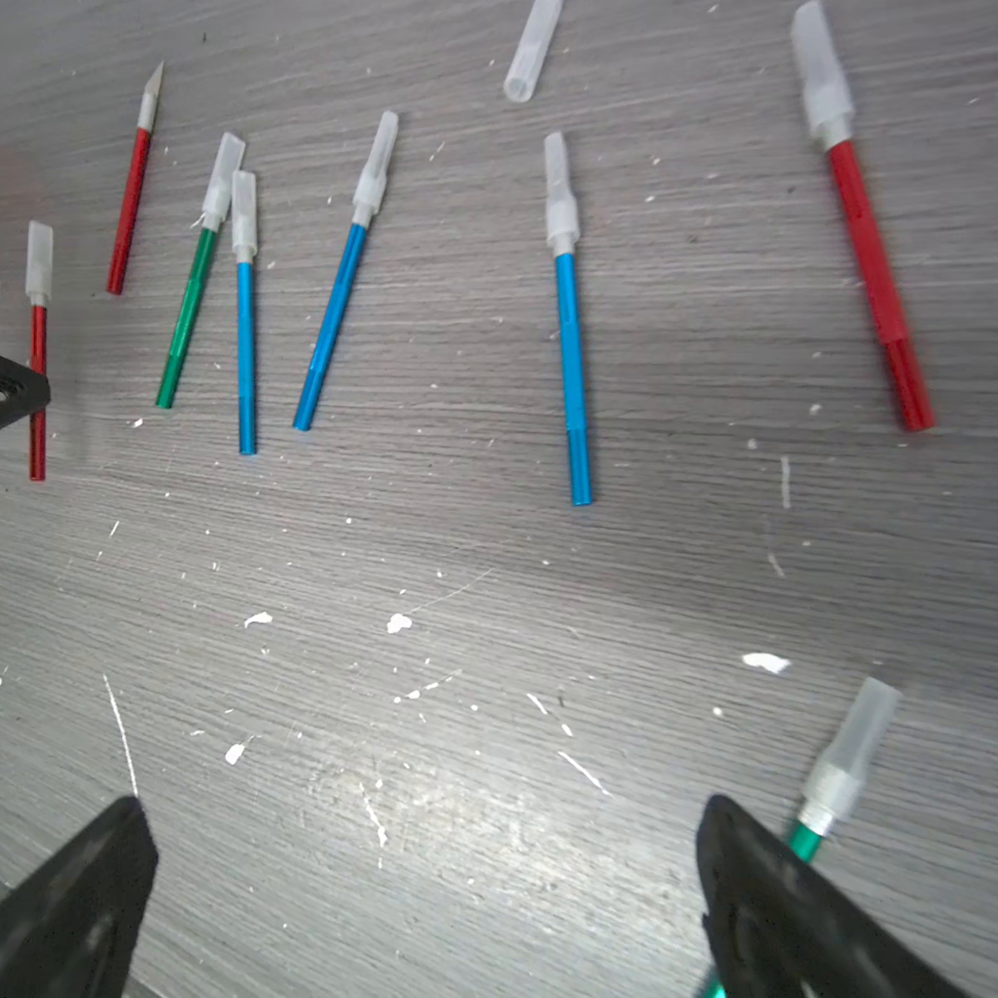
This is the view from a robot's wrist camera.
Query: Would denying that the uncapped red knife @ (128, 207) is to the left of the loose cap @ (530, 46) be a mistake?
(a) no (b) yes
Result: b
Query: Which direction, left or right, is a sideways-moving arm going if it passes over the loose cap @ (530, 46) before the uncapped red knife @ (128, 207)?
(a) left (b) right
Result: a
